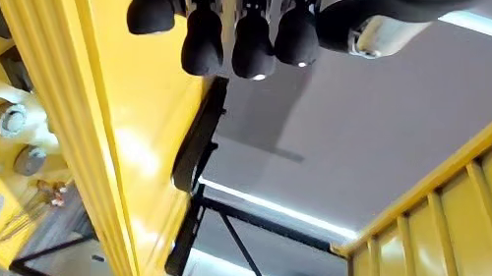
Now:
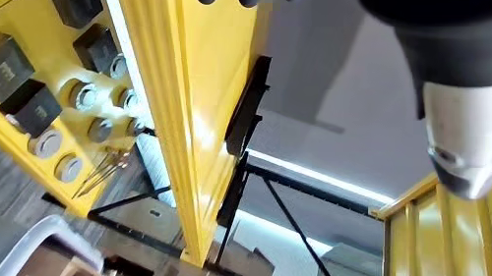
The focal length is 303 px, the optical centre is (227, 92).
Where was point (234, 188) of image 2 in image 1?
[188, 226]
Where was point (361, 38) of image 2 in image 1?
[319, 65]
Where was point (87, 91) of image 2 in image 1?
[13, 113]
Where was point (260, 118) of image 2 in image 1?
[215, 145]
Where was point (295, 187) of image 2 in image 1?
[255, 222]
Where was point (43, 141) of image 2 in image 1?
out of view
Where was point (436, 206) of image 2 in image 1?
[398, 241]
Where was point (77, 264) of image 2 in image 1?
out of view
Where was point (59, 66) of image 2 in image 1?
out of view
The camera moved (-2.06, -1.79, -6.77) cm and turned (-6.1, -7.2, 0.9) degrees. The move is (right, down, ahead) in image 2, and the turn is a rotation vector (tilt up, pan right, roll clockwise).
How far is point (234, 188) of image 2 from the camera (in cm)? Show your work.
Match in image 1: (188, 226)
Lens distortion: small
Without the rotation = (188, 226) rotated by (6.1, 7.2, -0.9) degrees = (229, 188)
Shift in x = 229 - 234 = -5 px, too small to triangulate
Depth by eye: about 106.0 cm
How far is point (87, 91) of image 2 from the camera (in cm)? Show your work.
Match in image 1: (13, 113)
Lens distortion: small
Without the rotation = (13, 113) rotated by (6.1, 7.2, -0.9) degrees = (66, 83)
Shift in x = 66 - 87 = -21 px
Pixels from centre = 66 - 227 = -161 px
Depth = (focal length * move right - pixels from centre * move ahead) / shift = (303 * (-2.06) - (-161) * (-6.77)) / (-21) = (-624.18 - 1089.97) / (-21) = -1714.15 / (-21) = 81.6 cm
